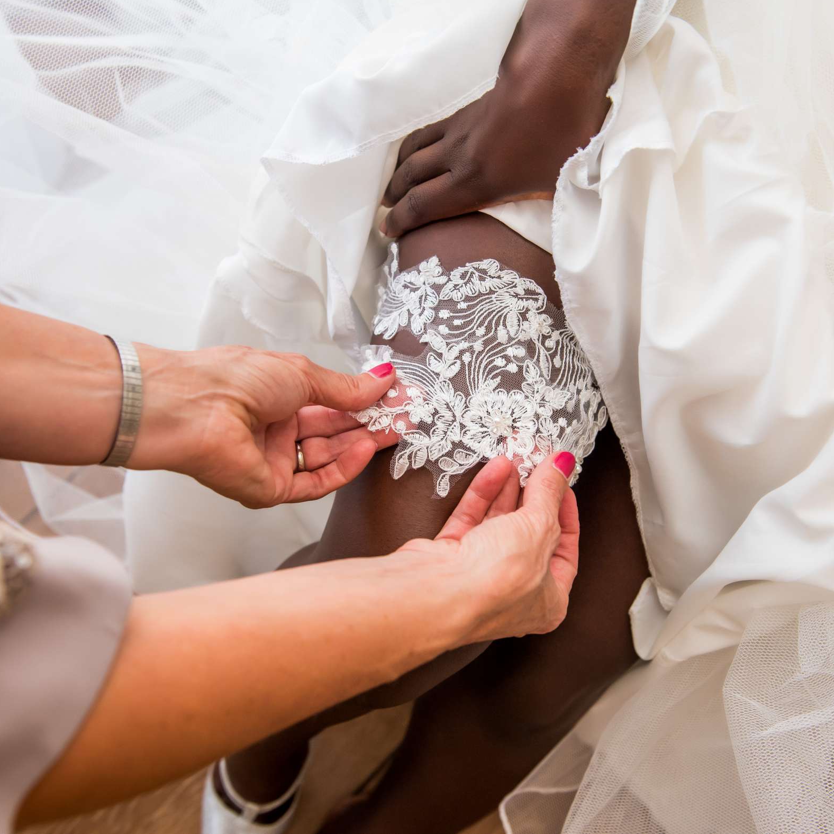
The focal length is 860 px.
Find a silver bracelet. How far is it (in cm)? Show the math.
Pixel: (127, 404)
Edge pixels: (123, 465), (130, 343)
Size in pixels = sqrt((130 - 123)**2 + (465 - 343)**2) = 122 px
Actual size ~ 6.0 cm
Depth = focal length * actual size / size in pixels = 860 * 6.0 / 122 = 42.3 cm
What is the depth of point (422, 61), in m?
0.438
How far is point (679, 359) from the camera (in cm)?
43.5
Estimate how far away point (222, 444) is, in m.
0.429
